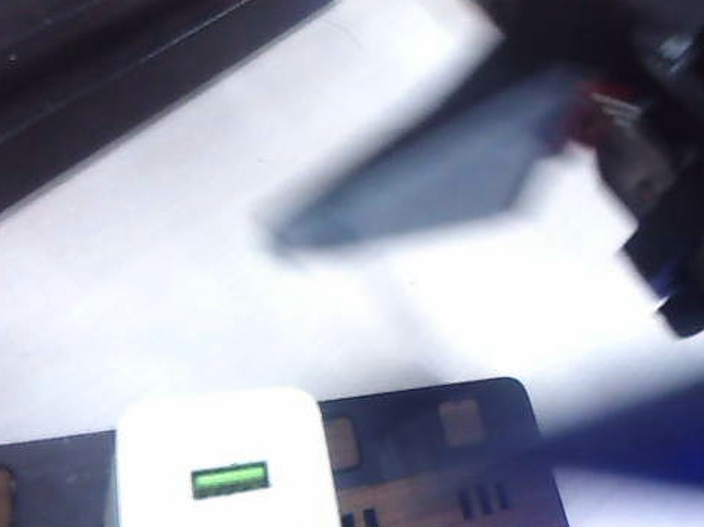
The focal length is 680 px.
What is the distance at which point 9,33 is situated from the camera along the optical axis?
0.195 metres

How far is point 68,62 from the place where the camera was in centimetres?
21.2

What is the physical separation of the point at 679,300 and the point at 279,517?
0.098 m

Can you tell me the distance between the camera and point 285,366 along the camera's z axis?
0.744 ft

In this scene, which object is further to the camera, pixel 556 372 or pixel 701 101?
pixel 556 372

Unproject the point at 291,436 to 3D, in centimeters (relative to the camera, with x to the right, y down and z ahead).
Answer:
(-1.0, 2.9, 11.5)

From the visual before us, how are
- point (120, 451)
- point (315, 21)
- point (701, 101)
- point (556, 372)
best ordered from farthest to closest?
point (315, 21), point (556, 372), point (701, 101), point (120, 451)

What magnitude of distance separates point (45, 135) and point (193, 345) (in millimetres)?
76

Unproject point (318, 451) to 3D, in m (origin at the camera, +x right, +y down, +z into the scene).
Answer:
(-0.006, 0.032, 0.115)

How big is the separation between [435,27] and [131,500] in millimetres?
271

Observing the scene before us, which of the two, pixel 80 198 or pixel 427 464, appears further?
pixel 80 198

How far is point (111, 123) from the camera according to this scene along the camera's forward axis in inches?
9.17

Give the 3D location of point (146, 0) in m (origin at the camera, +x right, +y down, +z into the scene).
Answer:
(-0.064, -0.082, 0.223)

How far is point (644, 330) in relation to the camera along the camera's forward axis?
28.2 centimetres

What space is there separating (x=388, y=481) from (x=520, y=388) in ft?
0.181

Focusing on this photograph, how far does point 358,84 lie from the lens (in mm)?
290

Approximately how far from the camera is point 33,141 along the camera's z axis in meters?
0.210

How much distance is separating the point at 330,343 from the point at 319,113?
98 mm

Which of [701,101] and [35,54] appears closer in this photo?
[701,101]

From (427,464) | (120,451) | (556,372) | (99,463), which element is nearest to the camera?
(120,451)

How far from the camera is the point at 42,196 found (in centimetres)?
22.7

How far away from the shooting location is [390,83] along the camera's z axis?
29.7cm

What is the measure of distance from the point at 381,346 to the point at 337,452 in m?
0.060
